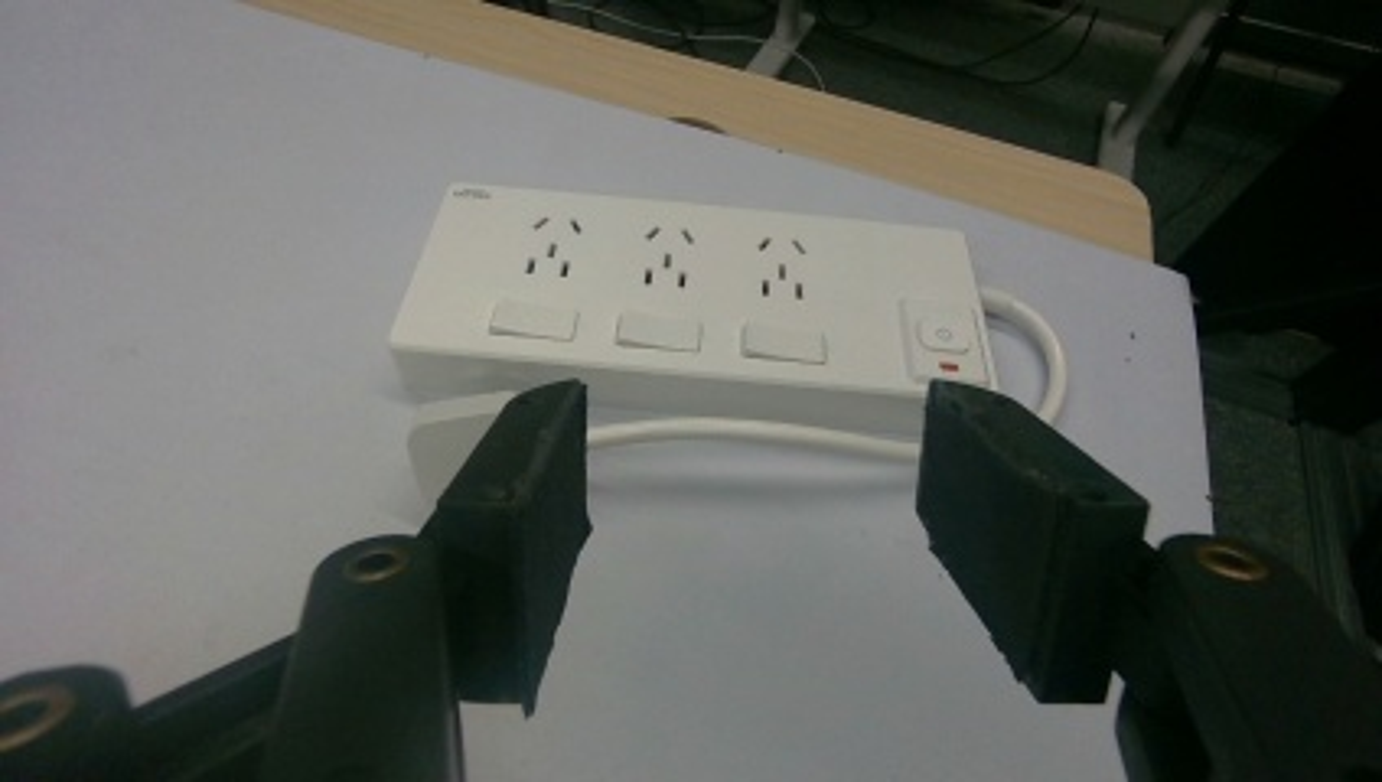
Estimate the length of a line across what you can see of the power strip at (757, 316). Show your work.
Actual span ≈ 21.0 cm
Edges: (409, 286), (984, 336)
Span in the image = √((984 − 409)² + (336 − 286)²) = 577 px
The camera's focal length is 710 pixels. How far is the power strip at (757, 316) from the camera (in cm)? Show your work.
Distance from the camera = focal length × actual span / span in the image = 710 × 21.0 / 577 = 25.8 cm
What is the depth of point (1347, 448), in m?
1.07
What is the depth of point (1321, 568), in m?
0.96
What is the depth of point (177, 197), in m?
0.31
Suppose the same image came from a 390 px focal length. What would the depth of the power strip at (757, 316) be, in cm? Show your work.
Distance from the camera = focal length × actual span / span in the image = 390 × 21.0 / 577 = 14.2 cm
